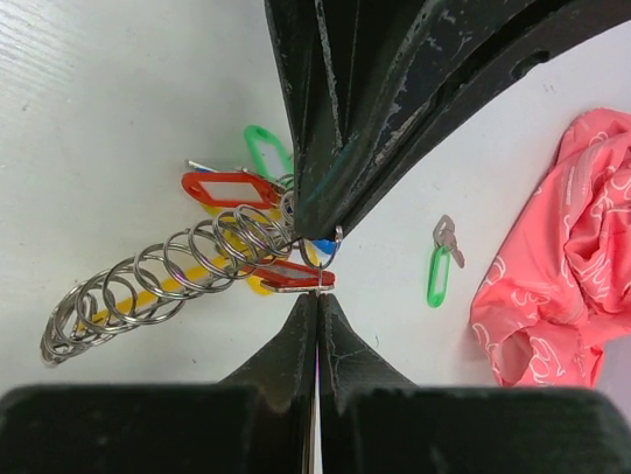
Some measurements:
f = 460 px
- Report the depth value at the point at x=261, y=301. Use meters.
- 0.257 m.
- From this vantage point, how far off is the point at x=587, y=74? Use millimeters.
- 476 mm.
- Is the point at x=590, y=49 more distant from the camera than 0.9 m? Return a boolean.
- False
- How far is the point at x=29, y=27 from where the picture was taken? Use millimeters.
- 178 mm.
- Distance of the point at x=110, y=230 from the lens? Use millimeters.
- 204 mm.
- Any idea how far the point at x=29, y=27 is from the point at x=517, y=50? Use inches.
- 7.0 in.
